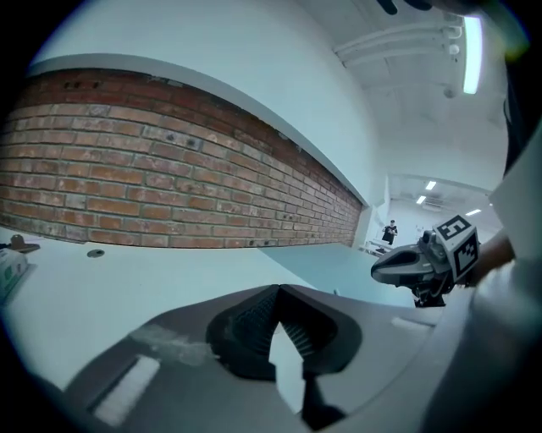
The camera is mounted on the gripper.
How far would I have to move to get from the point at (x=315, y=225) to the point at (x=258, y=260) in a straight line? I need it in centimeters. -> 65.7 centimetres.
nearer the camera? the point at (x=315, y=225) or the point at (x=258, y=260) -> The point at (x=258, y=260).
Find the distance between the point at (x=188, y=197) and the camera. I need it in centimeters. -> 43.9 centimetres.
